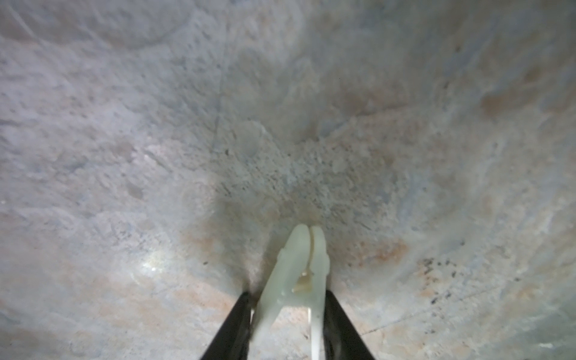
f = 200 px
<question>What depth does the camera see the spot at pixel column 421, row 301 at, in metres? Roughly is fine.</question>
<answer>0.10 m</answer>
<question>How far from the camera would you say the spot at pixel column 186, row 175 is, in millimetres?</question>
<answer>69 mm</answer>
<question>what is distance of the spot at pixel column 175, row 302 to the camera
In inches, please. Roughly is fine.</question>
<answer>4 in</answer>
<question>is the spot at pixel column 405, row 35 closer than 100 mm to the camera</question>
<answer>Yes</answer>
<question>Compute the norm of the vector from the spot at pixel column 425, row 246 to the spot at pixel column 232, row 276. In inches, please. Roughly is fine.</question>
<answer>3 in</answer>
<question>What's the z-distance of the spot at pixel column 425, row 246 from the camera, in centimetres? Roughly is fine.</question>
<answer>9 cm</answer>
